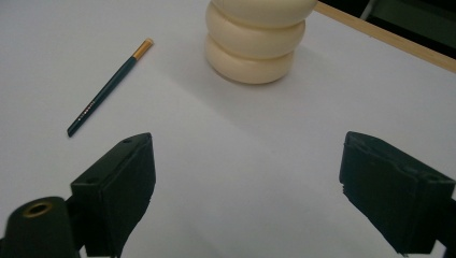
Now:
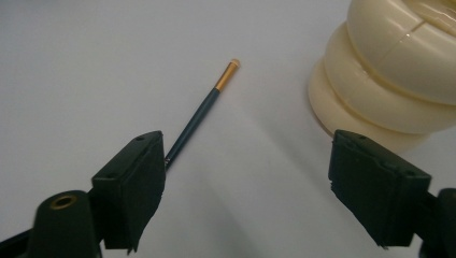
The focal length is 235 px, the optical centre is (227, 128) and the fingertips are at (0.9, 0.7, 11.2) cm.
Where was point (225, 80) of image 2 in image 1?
[140, 51]
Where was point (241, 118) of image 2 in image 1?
[155, 75]
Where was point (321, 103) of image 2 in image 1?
[211, 55]
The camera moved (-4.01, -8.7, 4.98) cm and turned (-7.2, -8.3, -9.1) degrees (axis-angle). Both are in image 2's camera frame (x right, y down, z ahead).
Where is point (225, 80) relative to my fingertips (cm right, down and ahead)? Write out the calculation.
In image 1: (140, 51)
Lens distortion: small
With the camera's turn undone = (140, 51) rotated by (7.2, 8.3, 9.1) degrees = (189, 10)
Shift in y = 10 - 80 = -70 px
Pixels from centre = 10 - 128 = -118 px
Depth = (focal length * move down - pixels from centre * move ahead) / shift = (235 * (-8.7) - (-118) * 4.98) / (-70) = (-2044.5 - (-587.64)) / (-70) = -1456.86 / (-70) = 20.8 cm
Right of the camera = (x - centre x) * depth / focal length = (225 - 227) * 20.8 / 235 = -0.2 cm
Down from the camera = (y - centre y) * depth / focal length = (80 - 128) * 20.8 / 235 = -4.2 cm
From the fingertips = (right, down, depth) - fingertips = (-0.2, -4.2, 20.8) - (0.9, 0.7, 11.2) = (-1.1, -4.9, 9.6) cm
Between the fingers? no
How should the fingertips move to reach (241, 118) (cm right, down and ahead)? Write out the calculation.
In image 1: (155, 75)
Lens distortion: small
With the camera's turn undone = (155, 75) rotated by (7.2, 8.3, 9.1) degrees = (200, 37)
Shift in y = 37 - 118 = -81 px
Pixels from centre = 37 - 128 = -91 px
Depth = (focal length * move down - pixels from centre * move ahead) / shift = (235 * (-8.7) - (-91) * 4.98) / (-81) = (-2044.5 - (-453.18)) / (-81) = -1591.32 / (-81) = 19.6 cm
Right of the camera = (x - centre x) * depth / focal length = (241 - 227) * 19.6 / 235 = 1.2 cm
Down from the camera = (y - centre y) * depth / focal length = (118 - 128) * 19.6 / 235 = -0.8 cm
From the fingertips = (right, down, depth) - fingertips = (1.2, -0.8, 19.6) - (0.9, 0.7, 11.2) = (0.3, -1.5, 8.4) cm
Between the fingers? no
